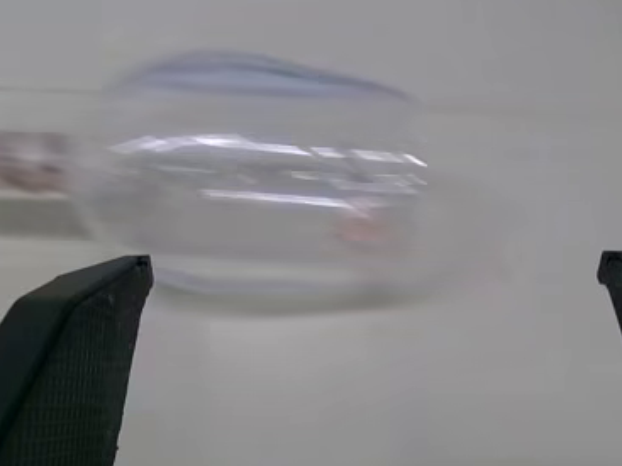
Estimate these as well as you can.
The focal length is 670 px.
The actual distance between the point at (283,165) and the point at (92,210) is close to 6.9 cm.
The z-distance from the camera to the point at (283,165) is 24.2 cm.
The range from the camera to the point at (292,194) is 23.4 cm.
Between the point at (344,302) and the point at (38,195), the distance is 10.4 cm.
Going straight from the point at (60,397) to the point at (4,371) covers 0.6 cm.
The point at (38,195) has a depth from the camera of 21.3 cm.
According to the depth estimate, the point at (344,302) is 21.1 cm from the camera.
